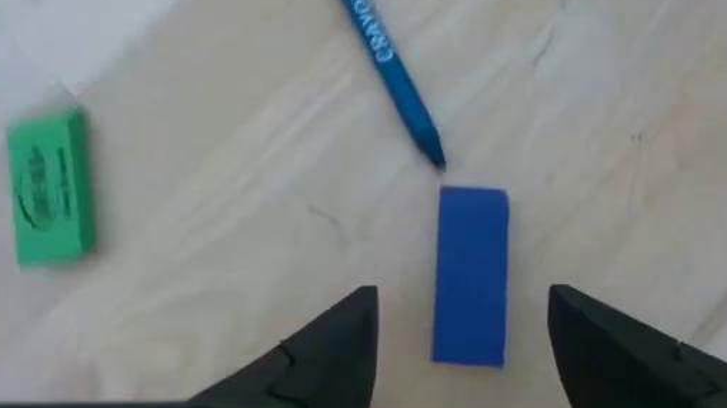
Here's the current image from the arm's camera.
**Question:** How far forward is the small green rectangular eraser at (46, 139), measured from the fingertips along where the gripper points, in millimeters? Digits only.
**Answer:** 37

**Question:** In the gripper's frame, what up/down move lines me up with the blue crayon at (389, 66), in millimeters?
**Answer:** up 54

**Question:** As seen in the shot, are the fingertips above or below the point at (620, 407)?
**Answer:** above

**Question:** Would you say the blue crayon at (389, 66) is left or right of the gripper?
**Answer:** left

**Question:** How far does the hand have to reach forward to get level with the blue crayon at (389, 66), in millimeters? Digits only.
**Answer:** 47

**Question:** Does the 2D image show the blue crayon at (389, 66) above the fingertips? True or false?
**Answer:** true

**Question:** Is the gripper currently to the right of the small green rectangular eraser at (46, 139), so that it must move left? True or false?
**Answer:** true

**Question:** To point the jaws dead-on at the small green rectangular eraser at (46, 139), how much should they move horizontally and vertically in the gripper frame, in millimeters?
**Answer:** left 120; up 34

